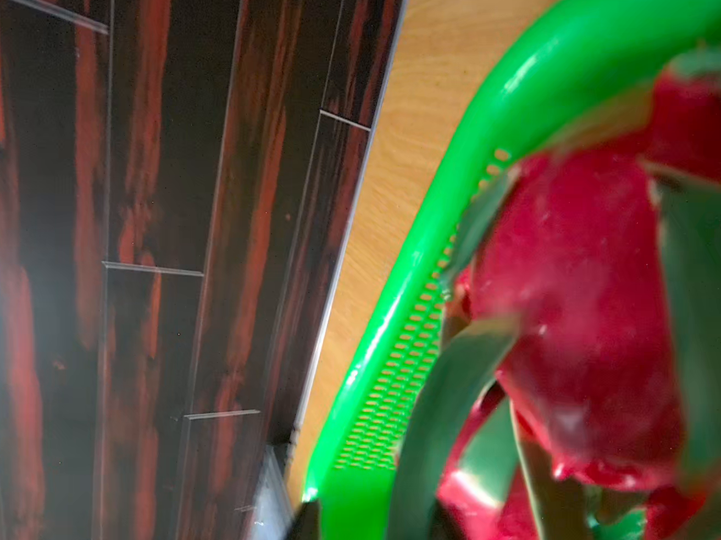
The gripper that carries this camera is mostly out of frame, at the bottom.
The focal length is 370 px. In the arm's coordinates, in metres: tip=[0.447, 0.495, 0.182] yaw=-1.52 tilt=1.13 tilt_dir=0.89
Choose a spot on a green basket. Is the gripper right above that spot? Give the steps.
Green basket: pixel (604, 41)
Going straight down, the gripper lands at: (515, 485)
Gap right in the image ≈ 0.037 m
Gap up in the image ≈ 0.144 m
Image right, in the arm's axes = (cos(yaw), sin(yaw)) = (cos(-1.52), sin(-1.52)) = (0.051, -0.999)
Image up, in the arm's axes = (-sin(yaw), cos(yaw)) = (0.999, 0.051)
Move = gap right · image right + gap up · image up = 0.037 · (0.051, -0.999) + 0.144 · (0.999, 0.051) = (0.146, -0.030) m
Target = tip + move = (0.447, 0.495) + (0.146, -0.030) = (0.593, 0.465) m
Distance to move = √(0.146² + (-0.030)²) = 0.149 m
Lined up (within 0.02 m)? 0.149 ≥ 0.02, so no
